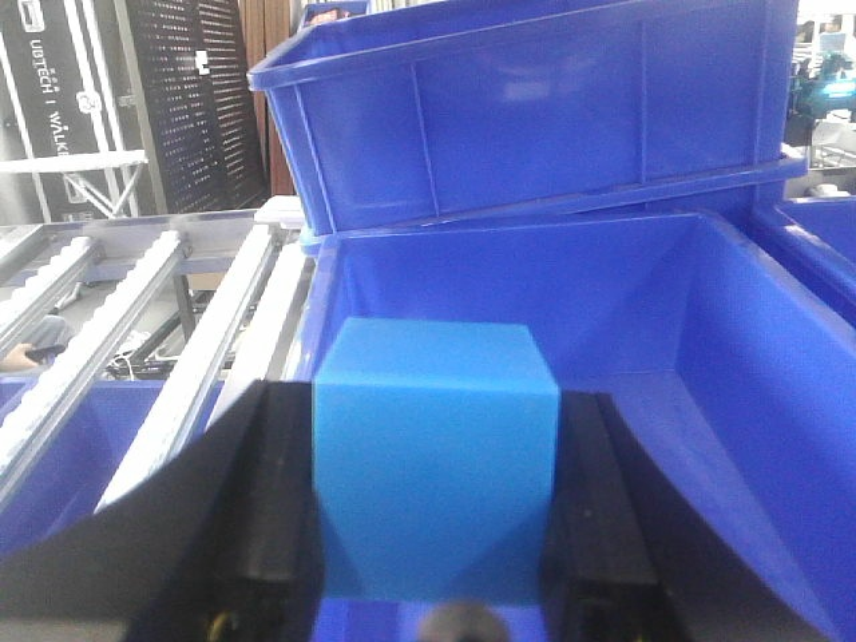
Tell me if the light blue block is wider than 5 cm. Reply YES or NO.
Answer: NO.
